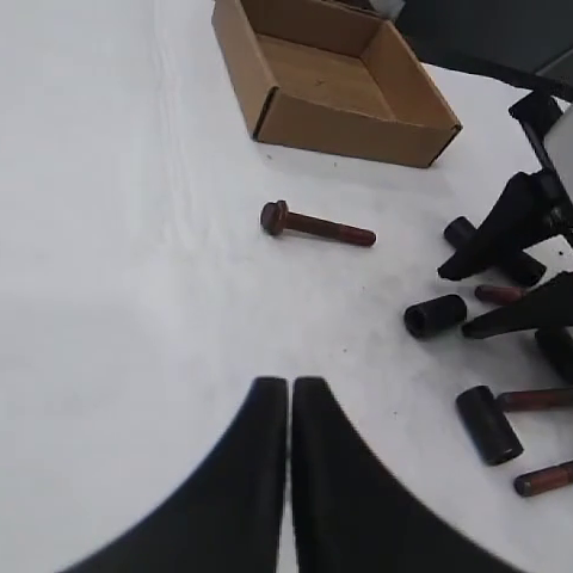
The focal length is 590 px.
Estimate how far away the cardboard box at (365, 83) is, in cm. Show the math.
True size ≈ 16.6 cm
Edge pixels: (225, 60), (441, 96)
Size in the image = √((441 − 225)² + (96 − 60)²) = 219 px
Depth = focal length × true size / size in the image = 590 × 16.6 / 219 = 44.7 cm
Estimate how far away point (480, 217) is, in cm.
43.5
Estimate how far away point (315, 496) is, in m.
0.077
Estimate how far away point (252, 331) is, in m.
0.281
